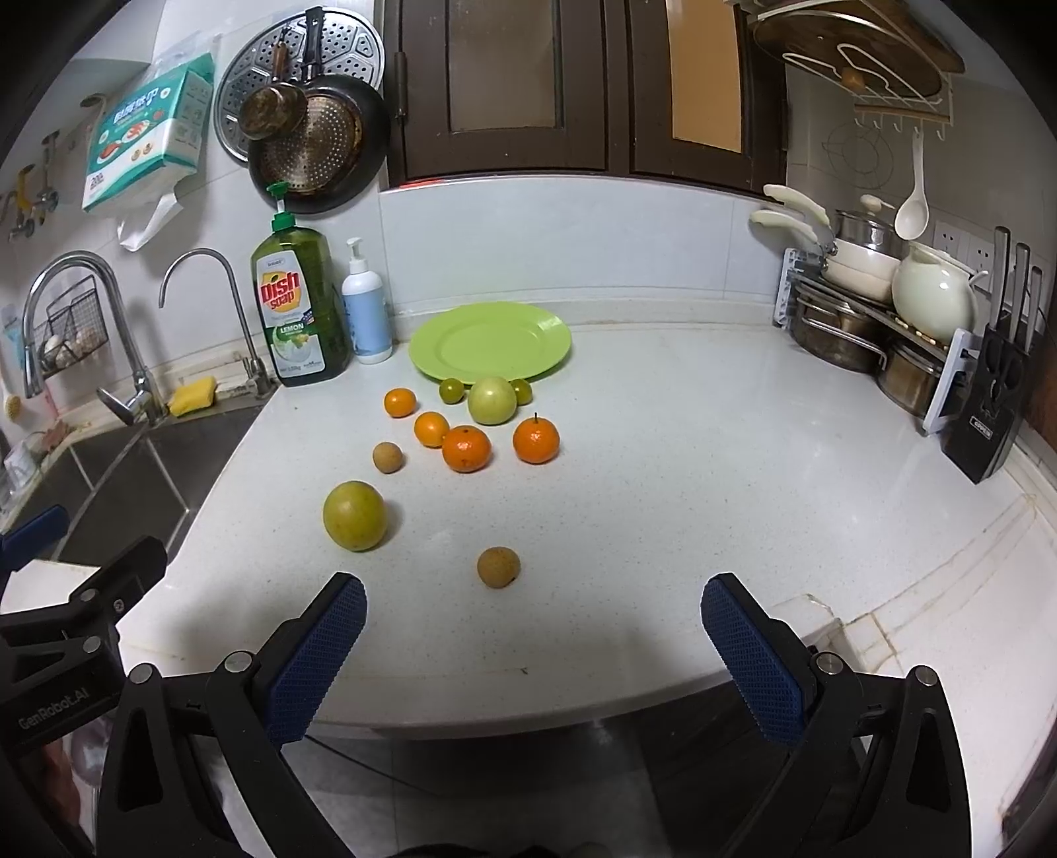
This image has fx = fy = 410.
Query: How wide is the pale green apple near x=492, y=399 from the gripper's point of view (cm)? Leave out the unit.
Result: 4.9
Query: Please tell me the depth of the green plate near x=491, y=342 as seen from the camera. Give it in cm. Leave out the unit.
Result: 55.9
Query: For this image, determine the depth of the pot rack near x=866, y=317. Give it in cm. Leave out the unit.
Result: 47.1
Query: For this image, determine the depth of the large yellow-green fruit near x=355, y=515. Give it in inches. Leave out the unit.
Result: 10.3
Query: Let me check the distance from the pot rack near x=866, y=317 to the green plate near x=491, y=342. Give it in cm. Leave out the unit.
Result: 61.2
